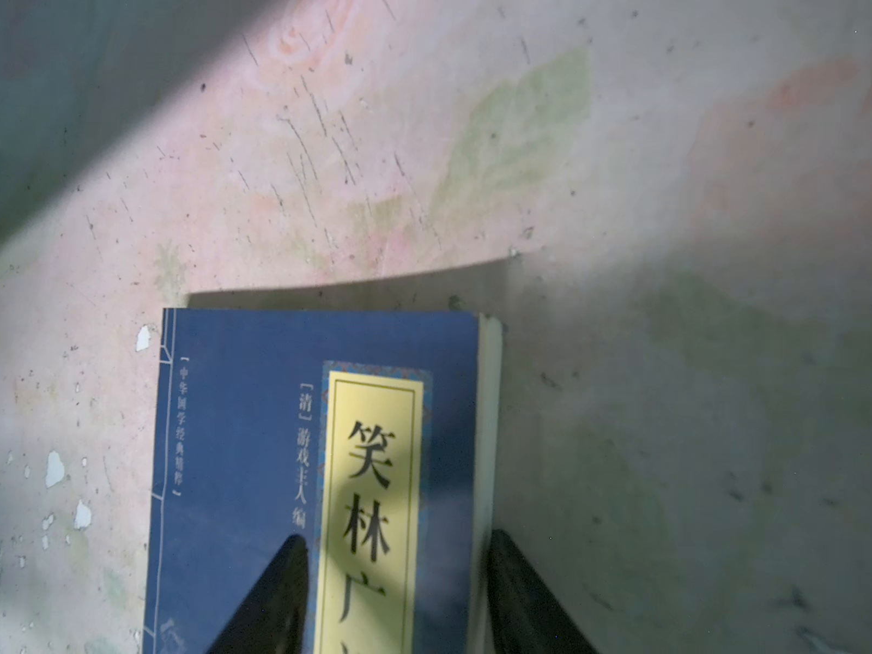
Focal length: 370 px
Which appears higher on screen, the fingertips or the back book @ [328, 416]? The back book @ [328, 416]
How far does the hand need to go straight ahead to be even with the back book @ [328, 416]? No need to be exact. Around 2 centimetres
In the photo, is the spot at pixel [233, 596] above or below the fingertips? Below
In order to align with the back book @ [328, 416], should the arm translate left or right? Left
